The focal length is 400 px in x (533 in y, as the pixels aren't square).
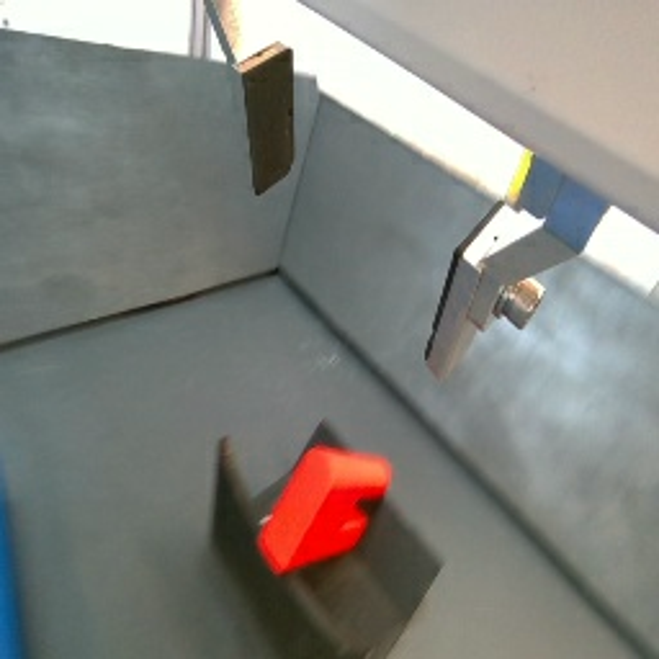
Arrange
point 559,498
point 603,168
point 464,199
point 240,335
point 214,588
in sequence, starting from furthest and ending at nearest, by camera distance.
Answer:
point 464,199 > point 240,335 > point 559,498 > point 214,588 > point 603,168

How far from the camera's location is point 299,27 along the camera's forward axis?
734 mm

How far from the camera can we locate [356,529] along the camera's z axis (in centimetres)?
27.8

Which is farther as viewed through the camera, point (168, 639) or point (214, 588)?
point (214, 588)

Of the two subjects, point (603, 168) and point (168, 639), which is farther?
point (168, 639)

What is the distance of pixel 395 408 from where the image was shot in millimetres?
421

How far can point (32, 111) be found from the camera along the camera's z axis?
1.184ft

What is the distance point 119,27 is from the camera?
83.8 cm

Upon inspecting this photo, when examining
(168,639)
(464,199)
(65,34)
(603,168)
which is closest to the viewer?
(603,168)

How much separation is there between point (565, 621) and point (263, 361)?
1.001 ft

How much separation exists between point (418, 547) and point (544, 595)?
0.126 meters

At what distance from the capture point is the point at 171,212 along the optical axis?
438 mm

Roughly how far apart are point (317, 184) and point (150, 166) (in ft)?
0.704

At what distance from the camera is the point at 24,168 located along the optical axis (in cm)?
35.4

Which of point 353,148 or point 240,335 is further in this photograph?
point 353,148

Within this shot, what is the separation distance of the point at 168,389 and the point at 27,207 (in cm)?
17.4

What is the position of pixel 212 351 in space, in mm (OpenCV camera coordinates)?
(-110, 14, 406)

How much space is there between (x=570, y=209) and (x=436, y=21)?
0.040 metres

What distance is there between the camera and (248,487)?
0.314 m

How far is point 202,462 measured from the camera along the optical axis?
31.9 cm

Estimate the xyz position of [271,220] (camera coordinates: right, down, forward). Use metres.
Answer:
(-0.065, -0.110, 0.525)

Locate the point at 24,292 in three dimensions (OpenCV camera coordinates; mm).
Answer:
(-259, -26, 347)

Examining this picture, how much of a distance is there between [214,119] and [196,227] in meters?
0.107
